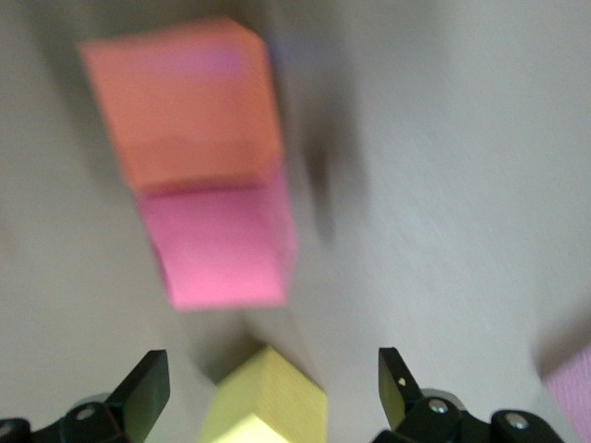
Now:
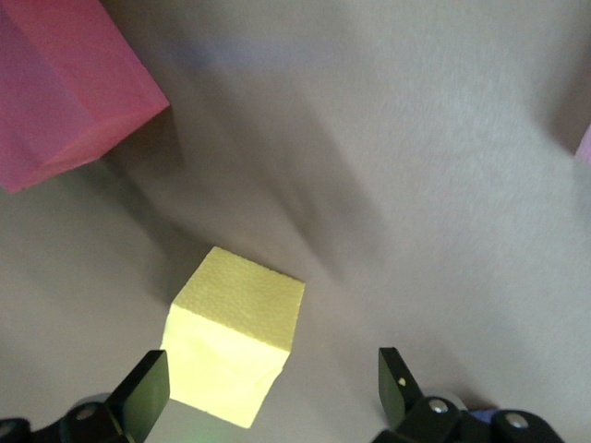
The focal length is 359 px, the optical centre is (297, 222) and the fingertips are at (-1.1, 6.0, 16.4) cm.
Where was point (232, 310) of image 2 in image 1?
[290, 425]
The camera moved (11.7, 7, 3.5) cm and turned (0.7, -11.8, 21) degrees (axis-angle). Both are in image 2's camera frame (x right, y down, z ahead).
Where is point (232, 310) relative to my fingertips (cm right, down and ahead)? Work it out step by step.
Match in image 1: (290, 425)
Lens distortion: small
With the camera's turn undone = (290, 425) rotated by (-0.7, 11.8, -21) degrees = (442, 414)
Shift in x = 442 − 232 = 210 px
Pixels from centre = 442 − 297 = 145 px
Depth = (focal length × move right − pixels from centre × move ahead) / shift = (359 × 11.7 − 145 × 3.5) / 210 = (4200.3 − 507.5) / 210 = 3692.8 / 210 = 17.6 cm
Right of the camera = (x − centre x) × depth / focal length = (232 − 297) × 17.6 / 359 = -3.2 cm
Down from the camera = (y − centre y) × depth / focal length = (310 − 222) × 17.6 / 359 = 4.3 cm
From the fingertips = (right, down, depth) − fingertips = (-3.2, 4.3, 17.6) − (-1.1, 6.0, 16.4) = (-2.1, -1.7, 1.2) cm
If I closed now, would that point be between the fingertips? maybe
